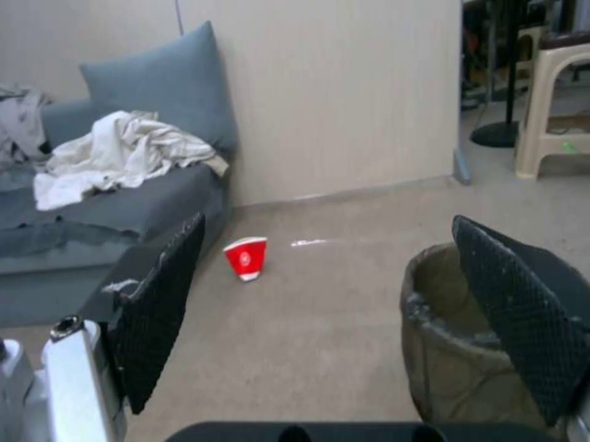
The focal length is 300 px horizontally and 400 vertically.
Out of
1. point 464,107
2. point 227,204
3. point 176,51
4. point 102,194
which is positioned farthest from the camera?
point 464,107

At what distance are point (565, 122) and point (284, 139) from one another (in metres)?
1.415

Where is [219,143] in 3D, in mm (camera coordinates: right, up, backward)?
(-362, 292, -1438)

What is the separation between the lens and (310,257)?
1.145 m

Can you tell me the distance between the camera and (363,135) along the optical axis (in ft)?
4.972

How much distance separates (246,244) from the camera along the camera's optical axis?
1.070 meters

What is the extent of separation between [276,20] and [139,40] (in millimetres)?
677

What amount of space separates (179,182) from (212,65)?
0.507 m

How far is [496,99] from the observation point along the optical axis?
276.1 cm

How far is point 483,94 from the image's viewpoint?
295.0 centimetres

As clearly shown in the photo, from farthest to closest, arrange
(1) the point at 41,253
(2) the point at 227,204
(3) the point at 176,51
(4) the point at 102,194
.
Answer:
(2) the point at 227,204 > (3) the point at 176,51 > (4) the point at 102,194 > (1) the point at 41,253

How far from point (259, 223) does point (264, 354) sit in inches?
28.39

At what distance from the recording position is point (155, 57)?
131.7 cm

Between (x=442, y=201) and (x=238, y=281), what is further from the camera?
(x=442, y=201)

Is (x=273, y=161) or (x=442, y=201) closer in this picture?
(x=442, y=201)

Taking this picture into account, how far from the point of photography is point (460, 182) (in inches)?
58.00

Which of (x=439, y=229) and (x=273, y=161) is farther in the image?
(x=273, y=161)

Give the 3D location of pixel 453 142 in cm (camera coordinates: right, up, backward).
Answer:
(79.2, 31.0, -149.6)

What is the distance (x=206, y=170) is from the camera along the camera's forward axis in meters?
1.277

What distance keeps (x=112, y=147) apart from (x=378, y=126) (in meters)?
1.187

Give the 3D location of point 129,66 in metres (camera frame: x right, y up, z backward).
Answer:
(-0.734, 0.531, -1.326)

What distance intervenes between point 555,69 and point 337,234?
3.389 feet

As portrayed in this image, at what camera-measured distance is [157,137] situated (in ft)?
4.044
